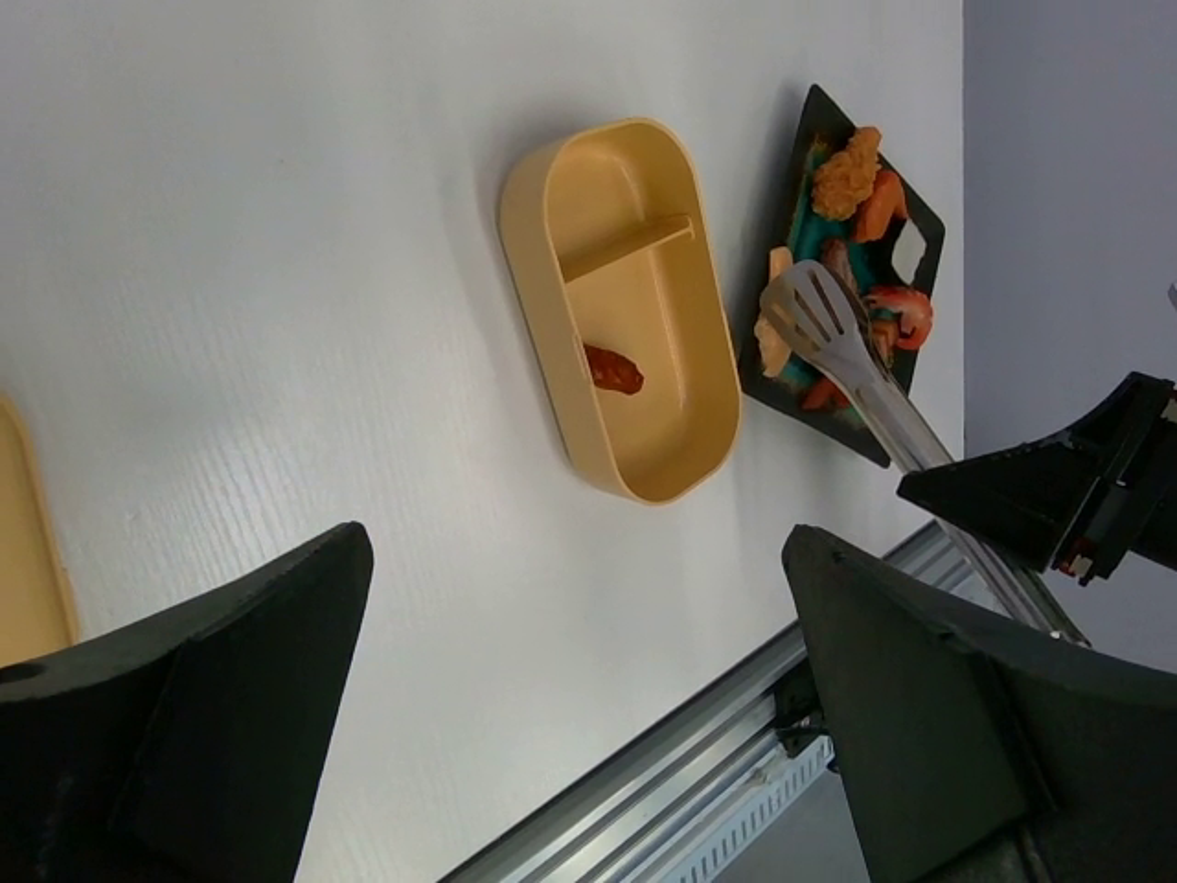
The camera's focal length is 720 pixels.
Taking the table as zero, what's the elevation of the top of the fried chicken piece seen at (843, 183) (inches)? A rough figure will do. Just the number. 2
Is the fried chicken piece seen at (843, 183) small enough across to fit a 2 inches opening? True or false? true
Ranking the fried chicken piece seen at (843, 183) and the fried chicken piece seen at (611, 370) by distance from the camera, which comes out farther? fried chicken piece seen at (843, 183)
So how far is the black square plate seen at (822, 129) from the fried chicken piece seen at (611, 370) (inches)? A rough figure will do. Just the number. 10
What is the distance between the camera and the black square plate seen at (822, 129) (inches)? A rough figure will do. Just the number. 19
